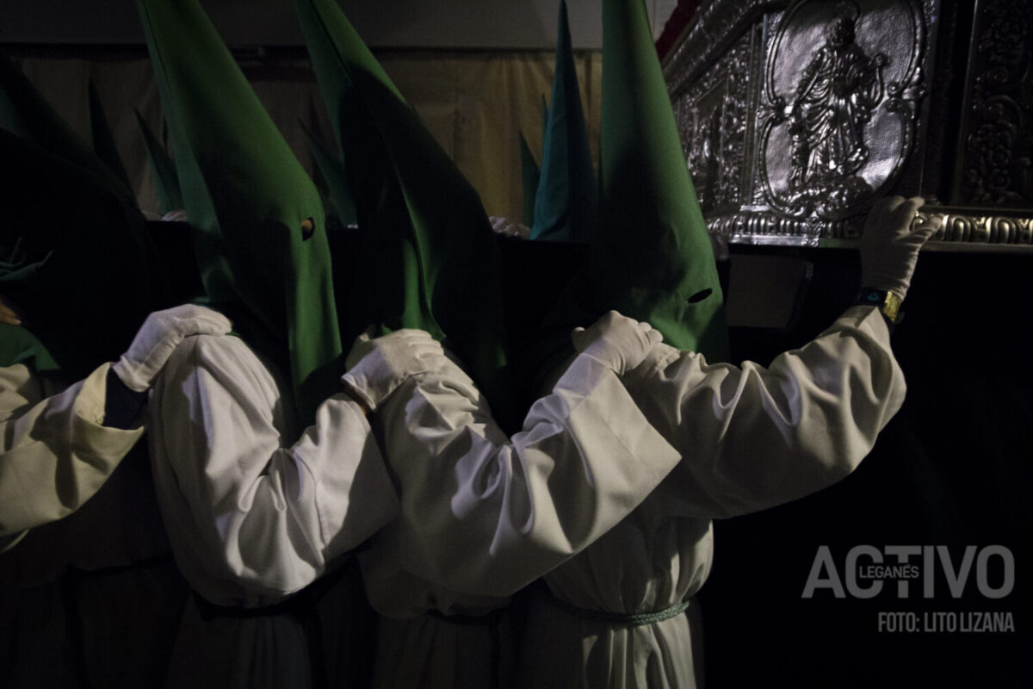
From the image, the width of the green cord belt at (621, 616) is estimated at 2.3 cm.
